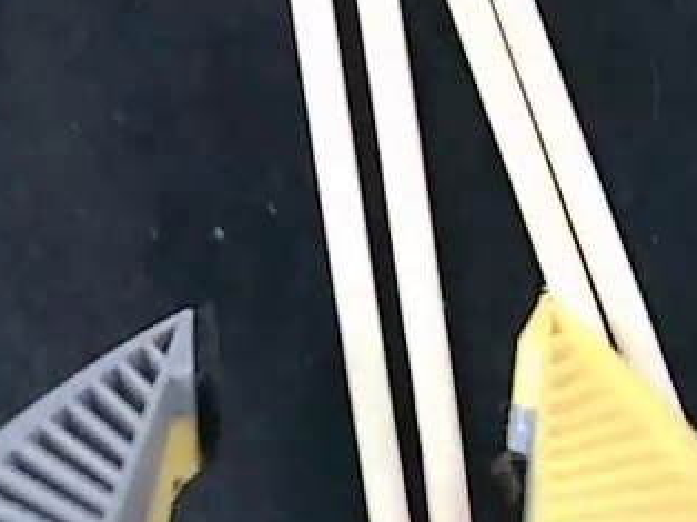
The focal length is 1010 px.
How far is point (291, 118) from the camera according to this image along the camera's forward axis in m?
0.14

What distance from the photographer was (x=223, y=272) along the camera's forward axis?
14.5 cm

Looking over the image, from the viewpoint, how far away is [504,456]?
15.0 cm

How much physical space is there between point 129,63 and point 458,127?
0.05 metres

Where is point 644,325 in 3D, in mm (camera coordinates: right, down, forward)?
(42, 9, 149)

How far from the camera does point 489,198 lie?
14.8 centimetres

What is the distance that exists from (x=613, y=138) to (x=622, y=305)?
2.4 cm

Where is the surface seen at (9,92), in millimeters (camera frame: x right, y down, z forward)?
(-48, -24, 140)

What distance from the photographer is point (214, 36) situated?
14.3 centimetres

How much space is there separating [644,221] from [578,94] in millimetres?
21

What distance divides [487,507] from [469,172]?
0.158ft

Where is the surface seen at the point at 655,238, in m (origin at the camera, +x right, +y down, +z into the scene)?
(0.044, -0.003, 0.150)

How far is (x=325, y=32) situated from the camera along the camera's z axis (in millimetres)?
143

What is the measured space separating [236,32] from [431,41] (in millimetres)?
28

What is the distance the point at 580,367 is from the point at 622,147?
0.154ft

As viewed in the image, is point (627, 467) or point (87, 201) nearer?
point (627, 467)

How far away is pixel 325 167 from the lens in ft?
0.47

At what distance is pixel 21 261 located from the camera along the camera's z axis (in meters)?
0.14

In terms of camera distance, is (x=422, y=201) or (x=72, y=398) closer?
(x=72, y=398)

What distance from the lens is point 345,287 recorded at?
0.15 meters
